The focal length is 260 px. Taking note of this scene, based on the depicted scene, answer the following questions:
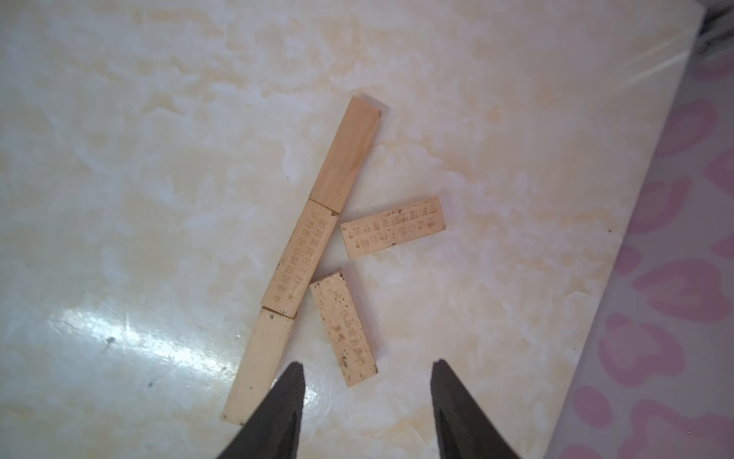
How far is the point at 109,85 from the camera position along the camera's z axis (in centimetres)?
17.4

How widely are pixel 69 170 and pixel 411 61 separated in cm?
25.1

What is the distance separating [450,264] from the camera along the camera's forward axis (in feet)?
0.684

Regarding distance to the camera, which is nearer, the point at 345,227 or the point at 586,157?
the point at 345,227

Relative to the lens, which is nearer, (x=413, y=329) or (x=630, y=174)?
(x=413, y=329)

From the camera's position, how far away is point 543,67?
215 millimetres

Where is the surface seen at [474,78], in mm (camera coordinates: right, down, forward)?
(89, -114, 207)

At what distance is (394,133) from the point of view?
0.200 m

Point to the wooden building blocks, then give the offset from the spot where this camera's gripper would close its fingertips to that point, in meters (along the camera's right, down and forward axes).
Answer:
(302, 258), offset (-0.043, -0.032, 0.085)

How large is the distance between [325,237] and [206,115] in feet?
0.383

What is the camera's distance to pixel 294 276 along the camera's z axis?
17.9cm

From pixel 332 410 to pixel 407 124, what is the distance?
216mm

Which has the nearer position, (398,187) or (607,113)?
(398,187)

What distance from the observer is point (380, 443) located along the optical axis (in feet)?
0.671

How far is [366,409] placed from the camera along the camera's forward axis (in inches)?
7.98

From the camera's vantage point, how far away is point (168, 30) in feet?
0.583

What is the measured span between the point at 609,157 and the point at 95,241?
0.407 m

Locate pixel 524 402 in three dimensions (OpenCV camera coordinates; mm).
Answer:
(138, 137, 219)
